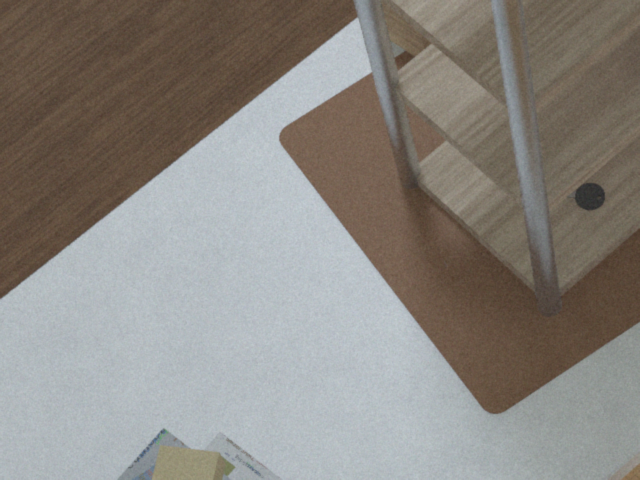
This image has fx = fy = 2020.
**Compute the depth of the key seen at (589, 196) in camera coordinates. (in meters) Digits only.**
1.8

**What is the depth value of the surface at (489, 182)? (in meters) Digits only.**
1.8

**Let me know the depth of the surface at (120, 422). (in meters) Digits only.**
1.8

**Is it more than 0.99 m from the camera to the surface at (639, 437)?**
yes

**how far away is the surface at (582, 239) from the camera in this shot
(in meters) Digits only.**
1.8

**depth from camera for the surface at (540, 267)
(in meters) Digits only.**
1.7

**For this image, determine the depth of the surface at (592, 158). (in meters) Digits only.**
1.6

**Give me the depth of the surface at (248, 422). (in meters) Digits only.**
1.7

